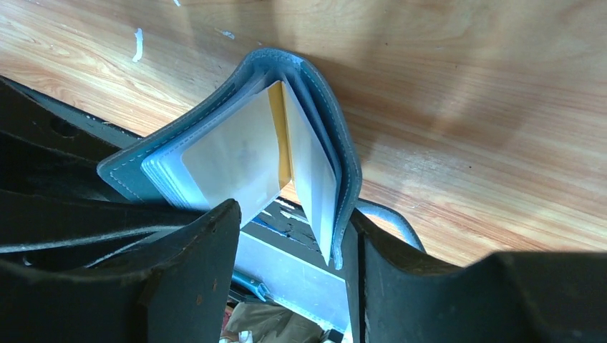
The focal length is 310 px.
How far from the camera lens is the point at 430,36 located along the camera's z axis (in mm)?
97

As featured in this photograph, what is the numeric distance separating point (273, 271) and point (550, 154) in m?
0.413

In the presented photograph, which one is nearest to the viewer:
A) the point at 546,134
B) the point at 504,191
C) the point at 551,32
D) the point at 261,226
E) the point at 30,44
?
the point at 551,32

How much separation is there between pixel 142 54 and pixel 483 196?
0.642 ft

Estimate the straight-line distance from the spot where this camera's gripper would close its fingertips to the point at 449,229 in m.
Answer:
0.096

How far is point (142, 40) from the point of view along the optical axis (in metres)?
0.165

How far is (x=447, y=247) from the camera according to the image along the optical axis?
193 millimetres

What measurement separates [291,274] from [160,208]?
1.058 ft

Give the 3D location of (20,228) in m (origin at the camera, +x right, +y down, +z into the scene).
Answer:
(-0.088, 0.018, 0.095)

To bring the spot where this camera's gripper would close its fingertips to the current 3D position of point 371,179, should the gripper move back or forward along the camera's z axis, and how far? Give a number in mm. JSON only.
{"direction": "forward", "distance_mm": 22}

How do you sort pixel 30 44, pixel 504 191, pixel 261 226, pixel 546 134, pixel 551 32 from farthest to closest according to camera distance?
pixel 261 226, pixel 30 44, pixel 504 191, pixel 546 134, pixel 551 32

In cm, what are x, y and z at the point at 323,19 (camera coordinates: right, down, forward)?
(0.8, -5.3, 10.9)

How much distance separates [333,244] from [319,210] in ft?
0.054

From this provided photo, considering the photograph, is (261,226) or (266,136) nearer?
(266,136)

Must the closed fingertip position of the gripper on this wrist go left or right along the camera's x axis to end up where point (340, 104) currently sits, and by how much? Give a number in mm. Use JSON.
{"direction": "right", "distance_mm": 24}

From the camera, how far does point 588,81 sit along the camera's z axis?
0.285 ft

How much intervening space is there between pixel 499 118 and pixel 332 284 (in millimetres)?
308

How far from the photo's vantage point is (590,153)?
0.103 m

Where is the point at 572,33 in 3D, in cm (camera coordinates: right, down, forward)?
(7.1, -3.6, 8.0)

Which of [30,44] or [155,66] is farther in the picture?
[30,44]

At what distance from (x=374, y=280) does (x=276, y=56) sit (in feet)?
0.316

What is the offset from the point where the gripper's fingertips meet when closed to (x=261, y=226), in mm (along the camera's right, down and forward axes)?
(-34, 41, 171)

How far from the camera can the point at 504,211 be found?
144 mm

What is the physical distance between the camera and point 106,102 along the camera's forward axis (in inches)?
10.00

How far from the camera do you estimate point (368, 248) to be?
3.45 inches

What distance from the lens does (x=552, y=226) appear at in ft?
0.452

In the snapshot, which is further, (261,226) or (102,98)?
(261,226)
